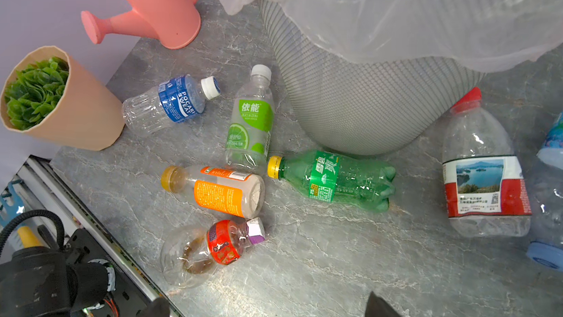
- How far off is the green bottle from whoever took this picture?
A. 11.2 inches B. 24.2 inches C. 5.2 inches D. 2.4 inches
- A
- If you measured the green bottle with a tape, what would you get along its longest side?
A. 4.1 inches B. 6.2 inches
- B
